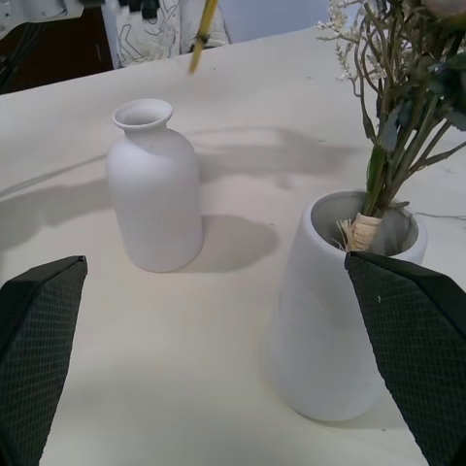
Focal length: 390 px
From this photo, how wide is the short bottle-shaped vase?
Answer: 2.8 in
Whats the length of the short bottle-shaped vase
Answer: 5.8 in
